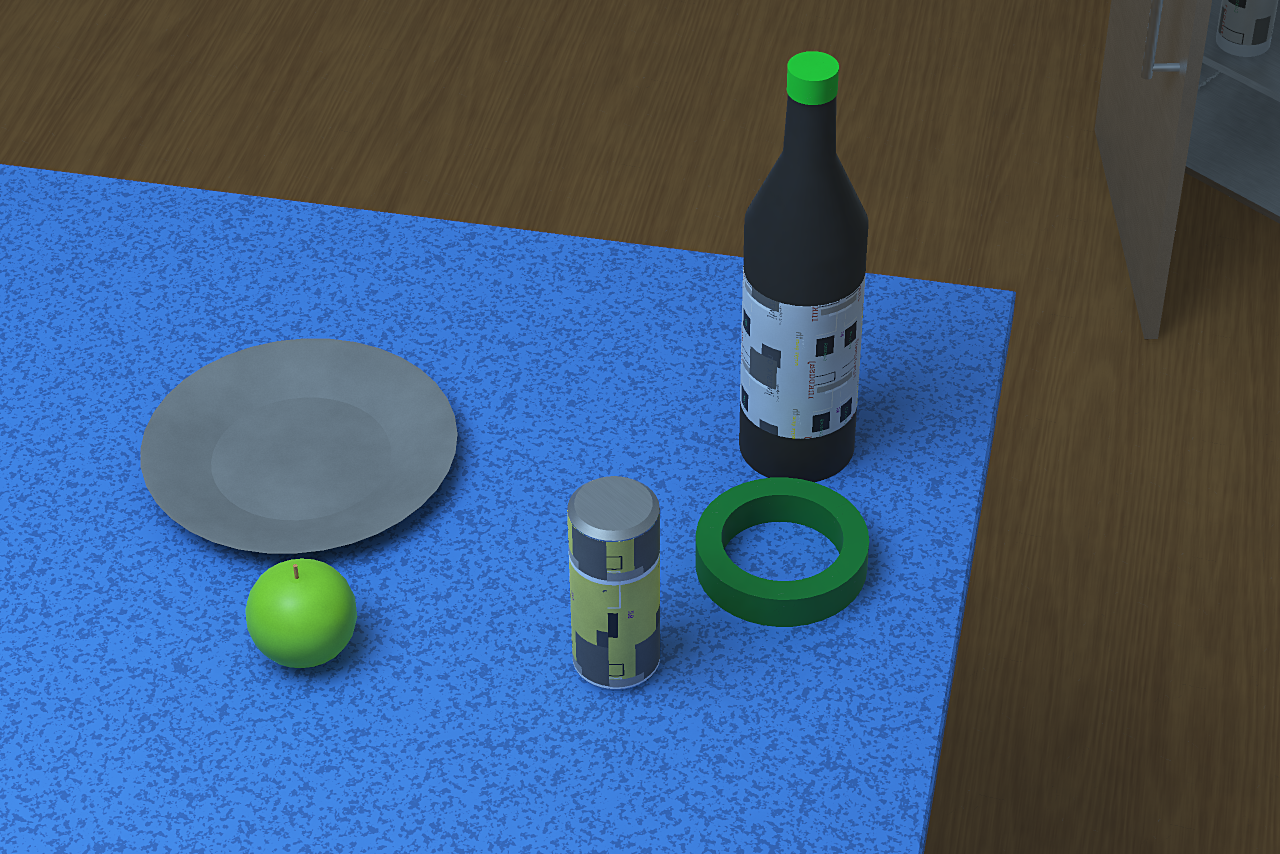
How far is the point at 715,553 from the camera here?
5.533ft

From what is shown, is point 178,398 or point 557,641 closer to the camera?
point 557,641

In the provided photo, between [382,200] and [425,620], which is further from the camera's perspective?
[382,200]

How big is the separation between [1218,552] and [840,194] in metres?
1.075

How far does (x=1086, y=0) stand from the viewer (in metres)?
3.272

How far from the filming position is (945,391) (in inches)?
72.09

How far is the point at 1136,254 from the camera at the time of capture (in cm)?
284.4

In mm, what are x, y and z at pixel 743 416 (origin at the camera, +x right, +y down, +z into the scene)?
(67, -7, 1762)

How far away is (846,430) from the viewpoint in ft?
5.756

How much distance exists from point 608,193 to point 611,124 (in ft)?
0.418

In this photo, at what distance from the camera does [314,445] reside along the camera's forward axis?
179.0 cm

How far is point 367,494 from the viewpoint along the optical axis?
1756mm

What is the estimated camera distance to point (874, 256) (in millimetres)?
2917

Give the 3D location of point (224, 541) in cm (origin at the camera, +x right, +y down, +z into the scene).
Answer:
(-26.0, 7.2, 170.5)

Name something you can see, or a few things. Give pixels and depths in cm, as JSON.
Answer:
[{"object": "bottle", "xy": [803, 293], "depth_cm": 165.8}, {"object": "can", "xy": [614, 581], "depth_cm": 156.8}]

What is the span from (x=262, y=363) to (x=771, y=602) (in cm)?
40.6

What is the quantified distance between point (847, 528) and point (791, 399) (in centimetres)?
8.9

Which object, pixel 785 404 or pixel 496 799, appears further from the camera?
pixel 785 404
